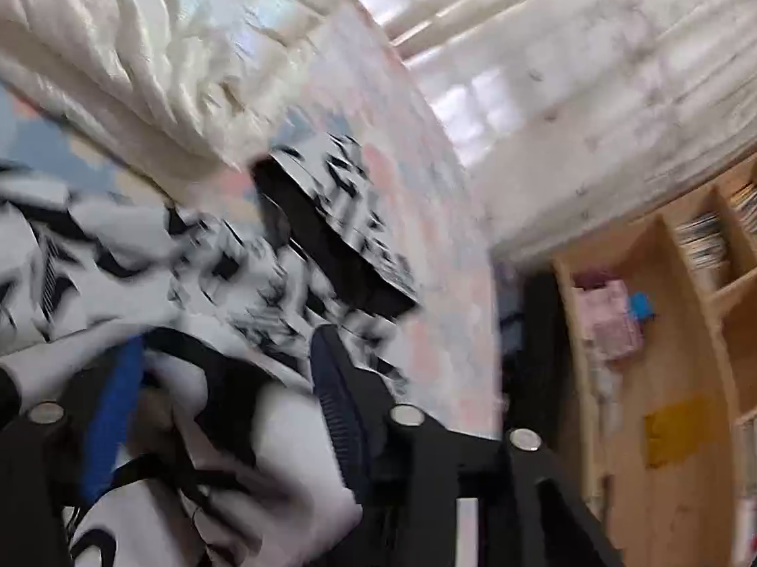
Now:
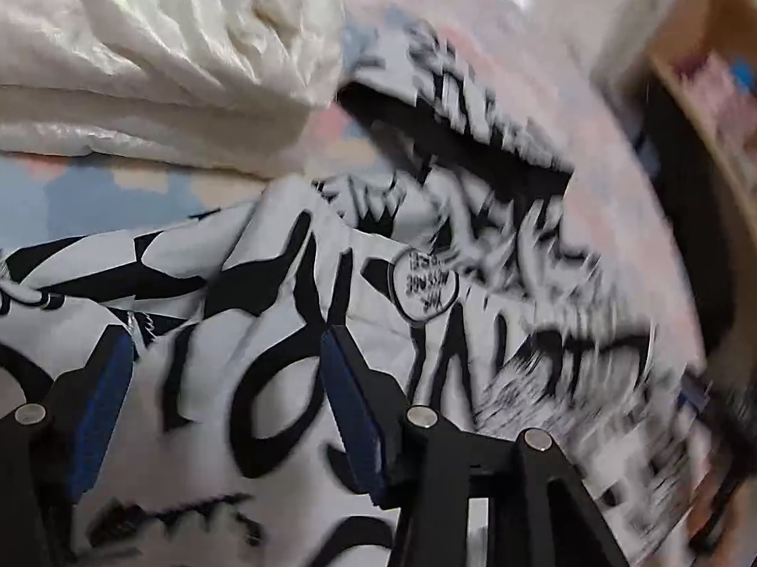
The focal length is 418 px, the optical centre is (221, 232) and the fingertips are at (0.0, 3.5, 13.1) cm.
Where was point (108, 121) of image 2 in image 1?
[87, 103]
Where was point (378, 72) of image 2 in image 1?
[292, 160]
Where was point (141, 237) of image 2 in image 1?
[72, 192]
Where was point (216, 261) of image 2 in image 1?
[113, 232]
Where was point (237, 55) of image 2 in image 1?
[195, 108]
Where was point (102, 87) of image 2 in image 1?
[98, 79]
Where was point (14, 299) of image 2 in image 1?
out of view
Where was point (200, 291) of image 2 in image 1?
[93, 247]
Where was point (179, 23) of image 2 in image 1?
[172, 67]
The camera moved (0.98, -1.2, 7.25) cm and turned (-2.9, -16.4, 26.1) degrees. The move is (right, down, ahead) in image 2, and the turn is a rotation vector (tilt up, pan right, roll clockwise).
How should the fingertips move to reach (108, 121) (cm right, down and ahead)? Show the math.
Same point in image 1: (87, 103)
Lens distortion: too large to triangulate
Depth ≈ 19.0 cm
Right of the camera ≈ -5.4 cm
Down from the camera ≈ -5.3 cm
From the fingertips = (right, down, depth) − fingertips = (-5.4, -5.3, 19.0) − (0.0, 3.5, 13.1) = (-5.4, -8.8, 5.9) cm
Between the fingers? no
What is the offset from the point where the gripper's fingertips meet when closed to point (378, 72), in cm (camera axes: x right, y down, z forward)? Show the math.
Same point in image 1: (292, 160)
Lens distortion: too large to triangulate
Depth ≈ 30.1 cm
Right of the camera ≈ 12.6 cm
Down from the camera ≈ -12.9 cm
From the fingertips = (right, down, depth) − fingertips = (12.6, -12.9, 30.1) − (0.0, 3.5, 13.1) = (12.6, -16.4, 17.0) cm
Between the fingers? no
